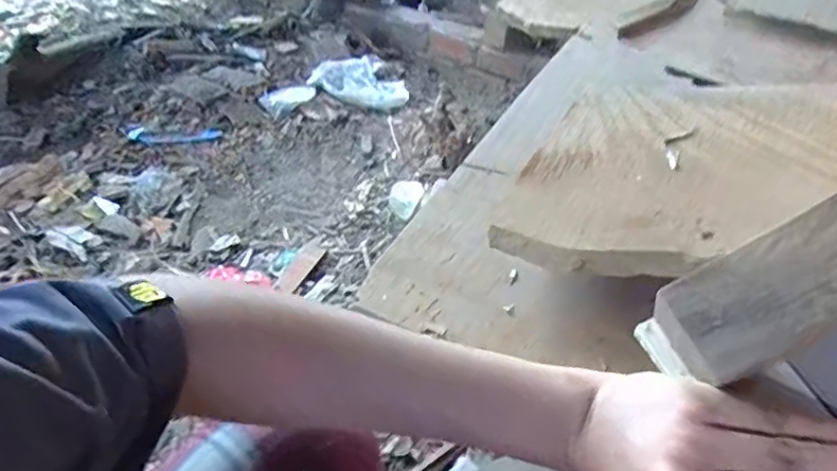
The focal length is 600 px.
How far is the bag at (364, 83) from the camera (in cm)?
171.9
